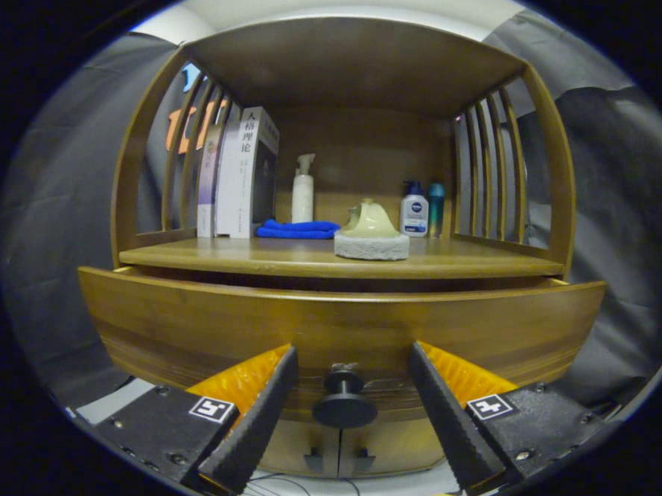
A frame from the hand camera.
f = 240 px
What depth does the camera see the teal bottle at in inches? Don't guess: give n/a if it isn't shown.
20.3 inches
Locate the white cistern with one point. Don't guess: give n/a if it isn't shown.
n/a
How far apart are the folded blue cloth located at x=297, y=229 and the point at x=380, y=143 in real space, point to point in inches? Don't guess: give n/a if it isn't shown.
12.8 inches
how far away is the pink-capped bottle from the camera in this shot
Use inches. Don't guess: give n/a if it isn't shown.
n/a
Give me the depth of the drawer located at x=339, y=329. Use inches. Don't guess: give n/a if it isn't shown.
5.5 inches
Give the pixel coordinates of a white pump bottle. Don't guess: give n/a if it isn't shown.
x=303, y=190
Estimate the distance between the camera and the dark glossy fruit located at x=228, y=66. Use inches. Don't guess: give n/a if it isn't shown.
n/a
